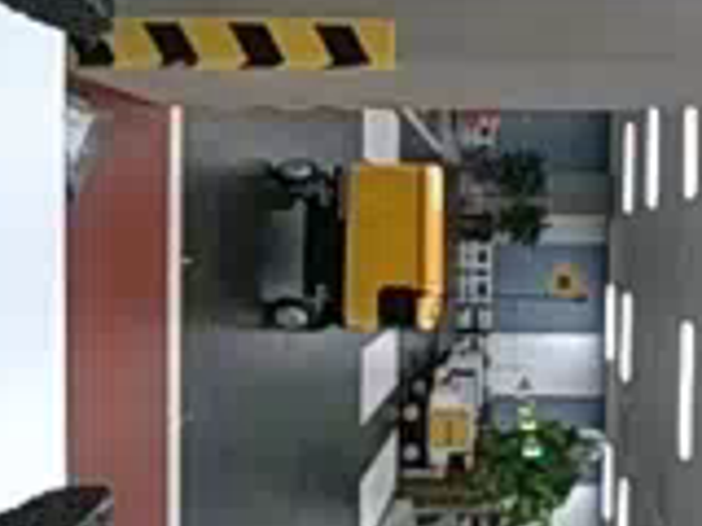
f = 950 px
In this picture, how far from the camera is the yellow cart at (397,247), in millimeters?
4080 mm
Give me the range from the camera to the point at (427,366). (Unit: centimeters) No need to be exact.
1035 cm
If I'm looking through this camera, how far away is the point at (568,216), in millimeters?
10429 mm
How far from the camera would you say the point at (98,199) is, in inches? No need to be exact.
101 in
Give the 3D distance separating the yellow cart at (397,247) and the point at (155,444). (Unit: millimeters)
1471 mm
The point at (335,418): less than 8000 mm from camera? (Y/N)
Y
